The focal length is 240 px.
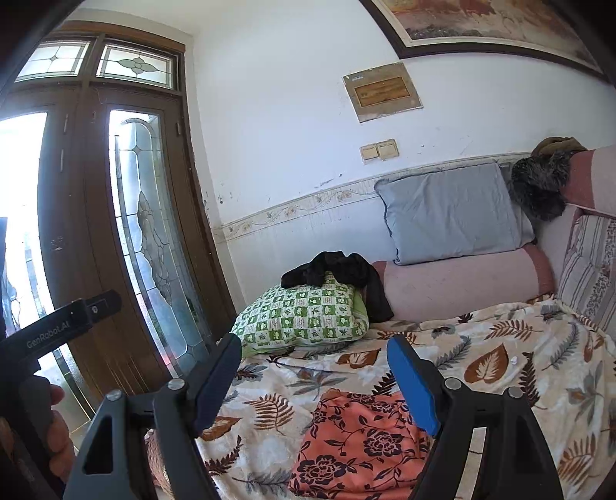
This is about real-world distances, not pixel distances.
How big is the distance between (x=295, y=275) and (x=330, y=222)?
38.3cm

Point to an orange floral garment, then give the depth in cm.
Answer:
(357, 442), 35.7 cm

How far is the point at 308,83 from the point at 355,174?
1.958 ft

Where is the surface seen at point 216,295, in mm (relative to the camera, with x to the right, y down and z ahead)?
(-577, 147, 1346)

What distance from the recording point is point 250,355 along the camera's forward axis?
84.7 centimetres

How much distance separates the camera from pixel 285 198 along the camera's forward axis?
3.973 ft

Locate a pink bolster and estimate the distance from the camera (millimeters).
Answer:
(462, 284), 727 millimeters

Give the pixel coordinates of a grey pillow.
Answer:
(451,212)

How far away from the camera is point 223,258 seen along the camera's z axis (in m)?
1.405

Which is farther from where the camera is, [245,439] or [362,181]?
[362,181]

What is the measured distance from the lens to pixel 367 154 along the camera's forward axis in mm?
991

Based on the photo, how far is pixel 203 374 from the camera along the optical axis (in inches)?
3.10

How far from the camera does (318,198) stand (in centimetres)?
114.1

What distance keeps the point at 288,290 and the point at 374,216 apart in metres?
0.522

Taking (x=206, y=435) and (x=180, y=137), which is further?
(x=180, y=137)

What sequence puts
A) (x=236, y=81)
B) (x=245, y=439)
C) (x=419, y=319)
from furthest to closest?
(x=236, y=81) > (x=419, y=319) > (x=245, y=439)

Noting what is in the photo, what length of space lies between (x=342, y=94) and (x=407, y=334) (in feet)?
3.725

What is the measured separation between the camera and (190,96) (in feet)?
3.871

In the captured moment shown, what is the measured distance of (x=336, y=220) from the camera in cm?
113.5

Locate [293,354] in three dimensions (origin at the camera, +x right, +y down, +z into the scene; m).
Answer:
(-0.067, 0.300, 0.819)
